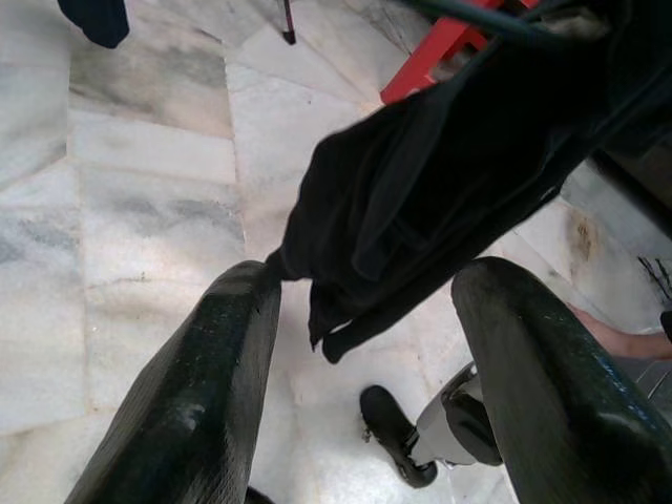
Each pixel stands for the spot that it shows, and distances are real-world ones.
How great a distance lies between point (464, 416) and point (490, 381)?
0.415m

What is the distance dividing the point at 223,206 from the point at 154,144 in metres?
0.186

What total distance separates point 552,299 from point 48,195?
87.0 centimetres

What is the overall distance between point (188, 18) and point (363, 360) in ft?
2.925

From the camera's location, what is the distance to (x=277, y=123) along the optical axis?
98.8 cm

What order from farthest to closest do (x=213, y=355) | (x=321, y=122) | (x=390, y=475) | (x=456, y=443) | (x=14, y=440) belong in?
(x=321, y=122)
(x=390, y=475)
(x=14, y=440)
(x=456, y=443)
(x=213, y=355)

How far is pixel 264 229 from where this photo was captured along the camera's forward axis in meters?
0.874

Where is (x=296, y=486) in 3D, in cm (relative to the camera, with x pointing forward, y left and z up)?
(67.9, 7.2, -38.4)

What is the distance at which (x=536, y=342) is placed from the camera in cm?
6.6

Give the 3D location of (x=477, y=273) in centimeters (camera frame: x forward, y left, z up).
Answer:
(9.2, -3.0, -0.5)

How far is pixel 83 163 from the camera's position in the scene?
78.6cm

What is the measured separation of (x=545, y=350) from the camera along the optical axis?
0.064 m

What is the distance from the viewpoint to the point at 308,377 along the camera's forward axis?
2.513ft

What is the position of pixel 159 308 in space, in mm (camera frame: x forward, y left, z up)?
(737, 318, -104)

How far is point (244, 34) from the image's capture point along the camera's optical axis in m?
1.054

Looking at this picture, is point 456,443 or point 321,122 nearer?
point 456,443

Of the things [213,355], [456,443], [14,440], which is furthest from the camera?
[14,440]

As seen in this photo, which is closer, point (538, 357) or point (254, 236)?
point (538, 357)

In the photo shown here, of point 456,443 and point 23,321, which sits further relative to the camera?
point 23,321

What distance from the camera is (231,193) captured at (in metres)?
0.874

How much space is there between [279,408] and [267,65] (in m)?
0.797

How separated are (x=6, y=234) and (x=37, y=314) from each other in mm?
148

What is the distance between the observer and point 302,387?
2.471 feet
